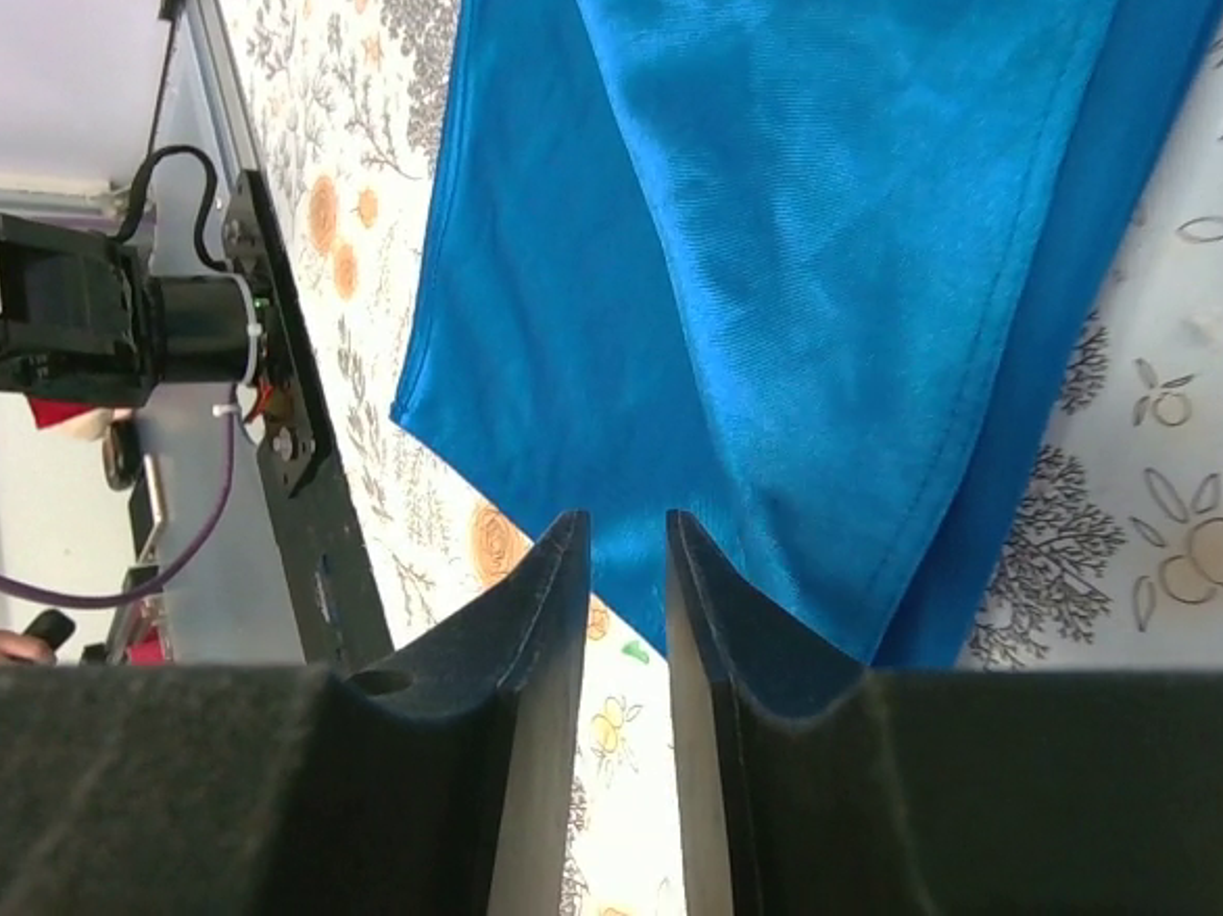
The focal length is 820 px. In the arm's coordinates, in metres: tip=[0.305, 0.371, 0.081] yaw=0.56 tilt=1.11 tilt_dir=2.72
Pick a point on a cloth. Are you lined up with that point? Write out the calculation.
Cloth: pixel (737, 232)
Spot straight below the gripper: (796, 505)
Gap right in the picture ~ -0.017 m
Gap up in the picture ~ 0.063 m
Picture right, in the arm's axes = (cos(yaw), sin(yaw)) = (cos(0.56), sin(0.56)) = (0.847, 0.531)
Picture up, in the arm's axes = (-sin(yaw), cos(yaw)) = (-0.531, 0.847)
Move = gap right * picture right + gap up * picture up = -0.017 * (0.847, 0.531) + 0.063 * (-0.531, 0.847) = (-0.048, 0.044) m
New position = tip + move = (0.305, 0.371) + (-0.048, 0.044) = (0.257, 0.415) m
Distance to move = sqrt((-0.048)**2 + 0.044**2) = 0.065 m
Lined up (within 0.02 m)? 0.065 >= 0.02, so no
